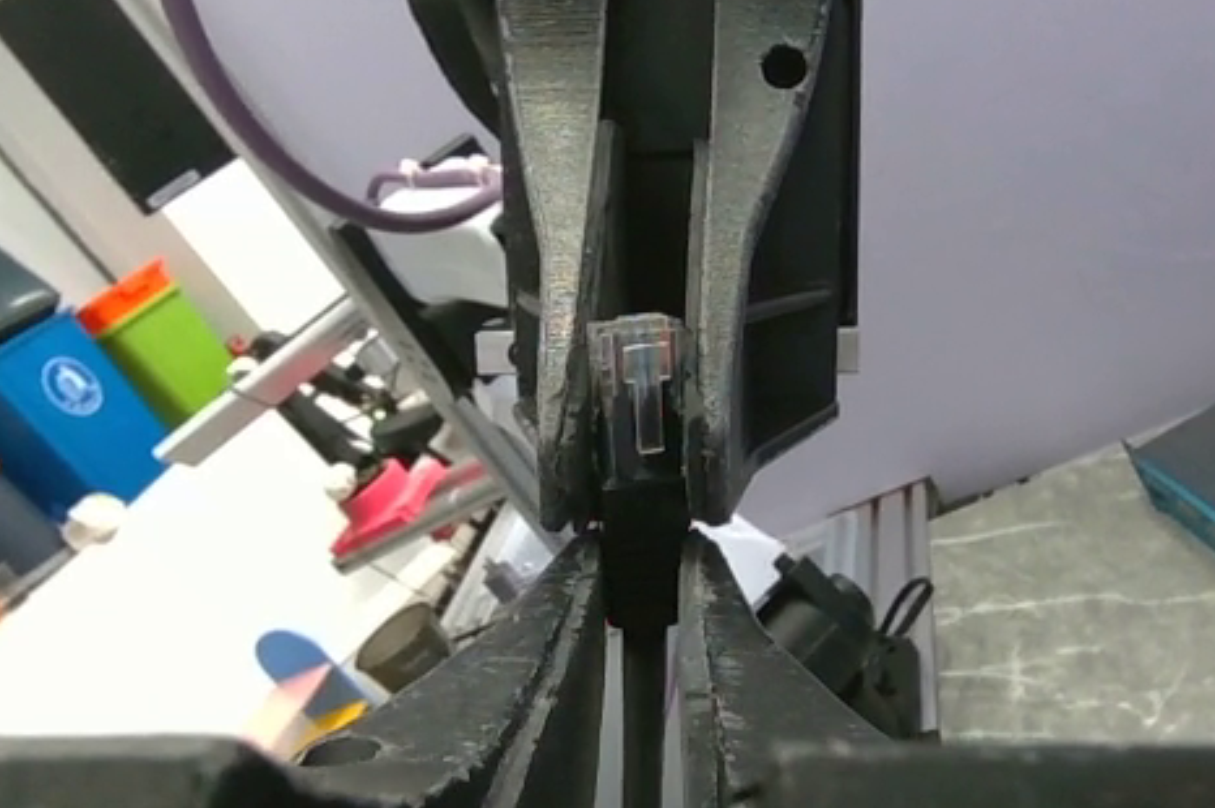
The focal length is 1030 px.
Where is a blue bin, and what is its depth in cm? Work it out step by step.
Position in the image: (43, 400)
Edge pixels: (4, 470), (121, 375)
Size in pixels = sqrt((121 - 4)^2 + (470 - 375)^2) = 151 px
Physical size: about 33.9 cm
Distance from the camera = focal length * physical size / size in pixels = 1030 * 33.9 / 151 = 231.2 cm
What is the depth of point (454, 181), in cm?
50.6
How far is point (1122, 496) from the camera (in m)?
0.701
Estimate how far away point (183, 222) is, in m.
2.822
